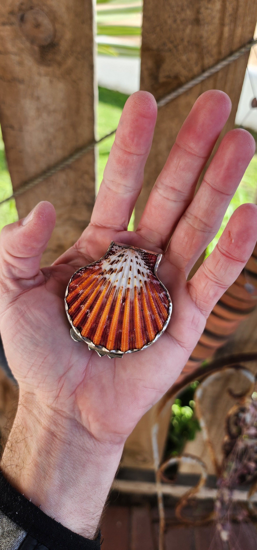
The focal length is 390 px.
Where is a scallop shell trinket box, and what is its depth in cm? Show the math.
Location: (119, 302)
Edge pixels: (95, 350), (143, 250)
Size in pixels = √((143 − 95)² + (350 − 250)²) = 111 px
Real size ≈ 5.4 cm
Distance = focal length × real size ÷ size in pixels = 390 × 5.4 ÷ 111 = 19.0 cm
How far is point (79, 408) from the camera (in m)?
0.183
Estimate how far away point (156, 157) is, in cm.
21.2
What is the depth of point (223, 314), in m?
0.220
